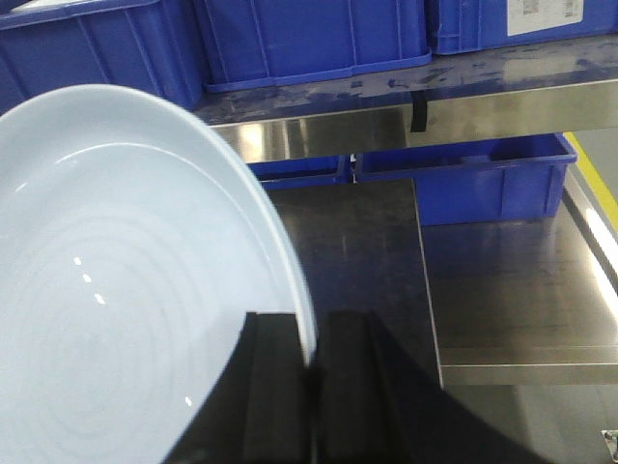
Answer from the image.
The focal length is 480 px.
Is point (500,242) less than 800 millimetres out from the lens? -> No.
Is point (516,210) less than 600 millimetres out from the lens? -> No.
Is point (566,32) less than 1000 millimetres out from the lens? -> Yes.
